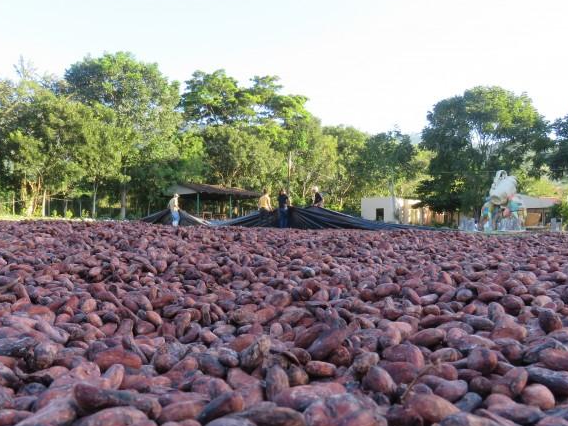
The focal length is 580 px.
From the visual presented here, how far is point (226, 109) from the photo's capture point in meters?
37.0

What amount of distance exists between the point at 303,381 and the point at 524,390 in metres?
0.56

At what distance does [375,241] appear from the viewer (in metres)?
5.78

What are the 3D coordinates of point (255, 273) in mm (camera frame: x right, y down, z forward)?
(-175, 367, 3474)

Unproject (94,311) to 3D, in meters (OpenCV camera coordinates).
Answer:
(-0.84, 0.44, 2.48)

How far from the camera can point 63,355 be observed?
1.73 meters

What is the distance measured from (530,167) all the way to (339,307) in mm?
29231

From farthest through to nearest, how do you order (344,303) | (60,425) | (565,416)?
(344,303) → (565,416) → (60,425)

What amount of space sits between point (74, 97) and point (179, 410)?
113ft

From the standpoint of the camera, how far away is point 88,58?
3381 cm

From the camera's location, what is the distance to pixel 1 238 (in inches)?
177

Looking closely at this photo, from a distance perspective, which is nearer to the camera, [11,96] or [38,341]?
[38,341]

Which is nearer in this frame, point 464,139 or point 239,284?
point 239,284

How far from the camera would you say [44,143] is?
86.7 ft

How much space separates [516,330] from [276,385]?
103cm

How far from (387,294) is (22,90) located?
28.9 meters

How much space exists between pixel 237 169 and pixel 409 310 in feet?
104

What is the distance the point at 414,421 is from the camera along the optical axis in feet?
3.96

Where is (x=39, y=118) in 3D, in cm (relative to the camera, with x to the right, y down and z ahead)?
(-1141, -442, 2643)

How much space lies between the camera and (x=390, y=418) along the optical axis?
4.03 ft

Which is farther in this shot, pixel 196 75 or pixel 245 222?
pixel 196 75

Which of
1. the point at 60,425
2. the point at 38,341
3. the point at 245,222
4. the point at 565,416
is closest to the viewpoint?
the point at 60,425

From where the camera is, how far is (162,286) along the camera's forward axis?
9.91 feet
